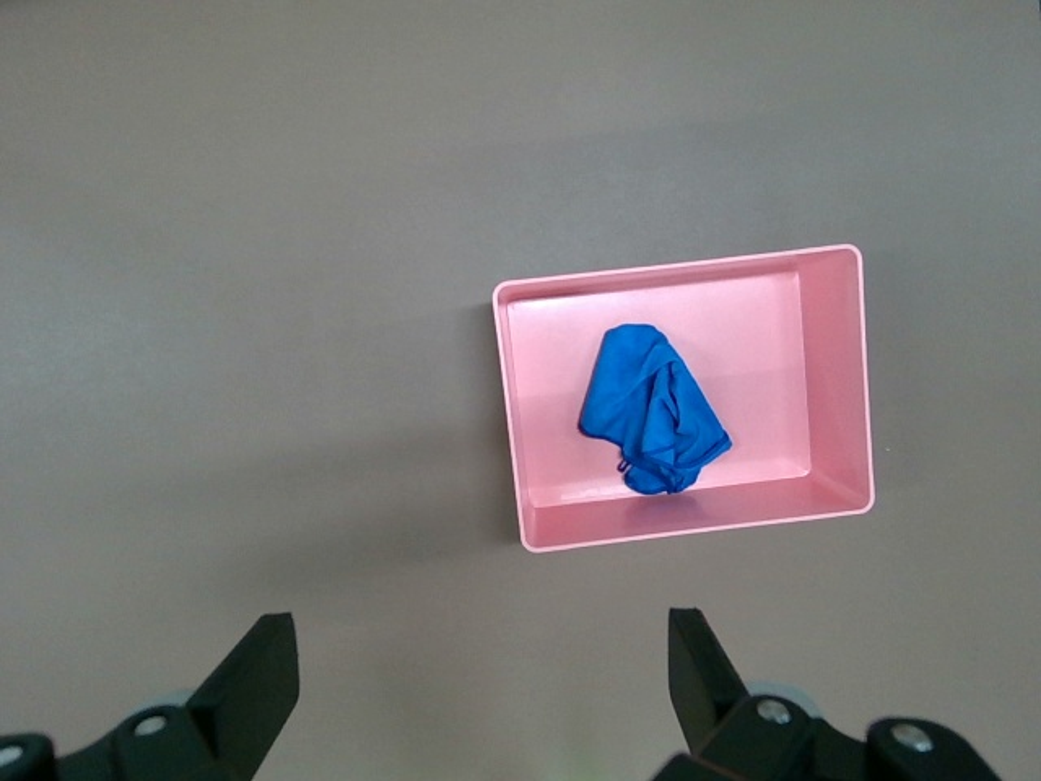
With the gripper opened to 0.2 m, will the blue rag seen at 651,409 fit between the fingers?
Yes
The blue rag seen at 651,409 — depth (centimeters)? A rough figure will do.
60 cm
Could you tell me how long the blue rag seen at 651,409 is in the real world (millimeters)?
151 mm
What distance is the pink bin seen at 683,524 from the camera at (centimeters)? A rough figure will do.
58 cm
